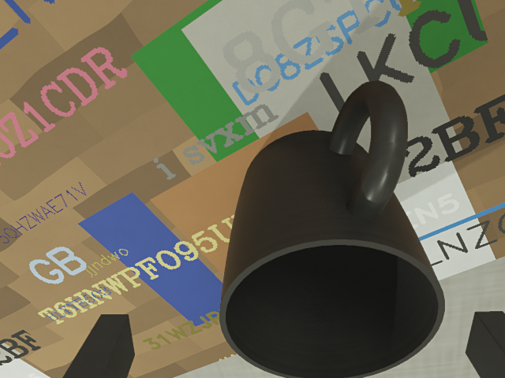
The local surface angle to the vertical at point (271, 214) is 2 degrees.
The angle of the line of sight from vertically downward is 36 degrees.
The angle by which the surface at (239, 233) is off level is 88 degrees.
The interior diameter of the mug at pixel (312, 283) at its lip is 6.7 centimeters.
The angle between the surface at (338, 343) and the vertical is 1 degree.
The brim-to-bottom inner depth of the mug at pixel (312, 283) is 7.0 centimeters.
